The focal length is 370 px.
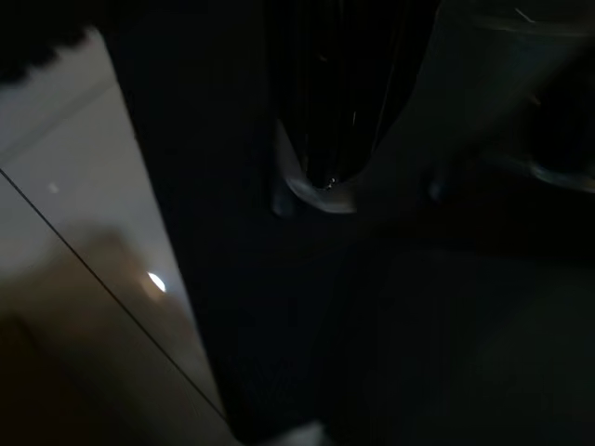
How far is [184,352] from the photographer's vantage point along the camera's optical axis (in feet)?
1.935

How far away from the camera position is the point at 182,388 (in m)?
0.593

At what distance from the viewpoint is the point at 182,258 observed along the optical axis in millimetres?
580

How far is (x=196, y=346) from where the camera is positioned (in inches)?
23.31

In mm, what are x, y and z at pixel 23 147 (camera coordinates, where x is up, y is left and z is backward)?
(119, 395, -524)

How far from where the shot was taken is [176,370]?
0.589 meters

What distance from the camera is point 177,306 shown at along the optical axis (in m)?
0.580

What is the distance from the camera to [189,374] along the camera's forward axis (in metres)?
0.591

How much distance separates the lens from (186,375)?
1.941 feet

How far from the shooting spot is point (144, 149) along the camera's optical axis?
1.830ft
